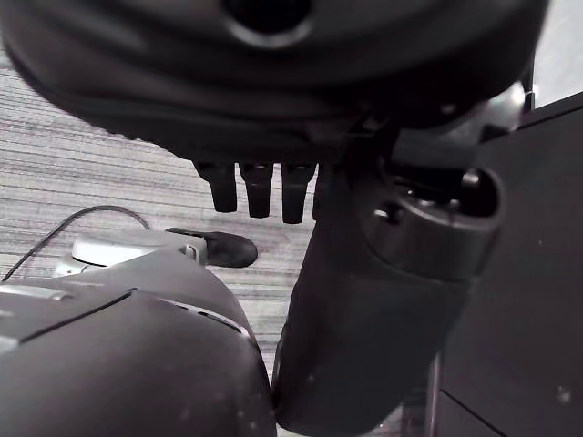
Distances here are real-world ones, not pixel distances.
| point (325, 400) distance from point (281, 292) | 23 inches |
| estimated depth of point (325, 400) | 3 inches |
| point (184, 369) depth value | 3 inches |
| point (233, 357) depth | 3 inches |
